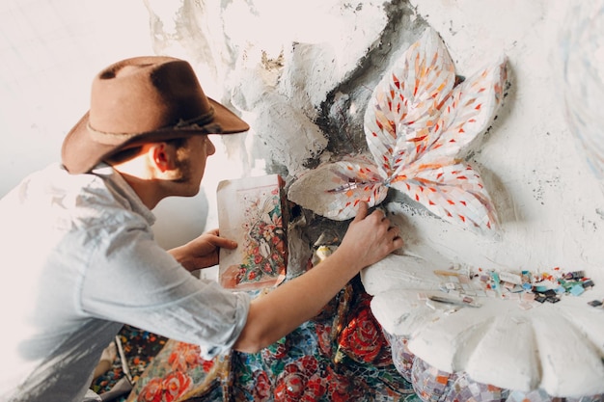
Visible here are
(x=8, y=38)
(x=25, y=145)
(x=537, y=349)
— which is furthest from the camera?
(x=25, y=145)

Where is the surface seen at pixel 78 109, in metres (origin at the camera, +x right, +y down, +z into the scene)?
(-0.79, -0.33, 1.60)

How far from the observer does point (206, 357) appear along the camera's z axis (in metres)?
0.84

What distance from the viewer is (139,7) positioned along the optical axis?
4.43 feet

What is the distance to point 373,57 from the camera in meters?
1.00

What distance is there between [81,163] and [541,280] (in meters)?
0.94

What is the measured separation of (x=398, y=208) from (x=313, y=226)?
0.24 m

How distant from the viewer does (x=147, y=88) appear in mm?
759

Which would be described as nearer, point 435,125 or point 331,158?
point 435,125

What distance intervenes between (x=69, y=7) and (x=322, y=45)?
0.83 m

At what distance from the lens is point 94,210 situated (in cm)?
77

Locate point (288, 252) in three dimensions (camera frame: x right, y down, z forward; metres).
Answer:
(-0.04, 0.13, 1.15)

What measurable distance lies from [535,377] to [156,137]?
0.73 metres

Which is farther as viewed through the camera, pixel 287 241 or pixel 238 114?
pixel 238 114

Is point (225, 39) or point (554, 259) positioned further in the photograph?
point (225, 39)

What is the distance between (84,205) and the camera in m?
0.78

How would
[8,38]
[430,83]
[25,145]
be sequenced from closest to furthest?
[430,83] < [8,38] < [25,145]

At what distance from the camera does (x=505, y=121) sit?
2.92 ft

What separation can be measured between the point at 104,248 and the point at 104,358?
1.33 meters

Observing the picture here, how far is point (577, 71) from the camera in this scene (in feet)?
2.42

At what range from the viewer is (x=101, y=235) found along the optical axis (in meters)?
0.74

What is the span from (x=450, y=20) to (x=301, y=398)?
97 centimetres

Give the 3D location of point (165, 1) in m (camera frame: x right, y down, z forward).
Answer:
(-0.38, -0.56, 1.26)
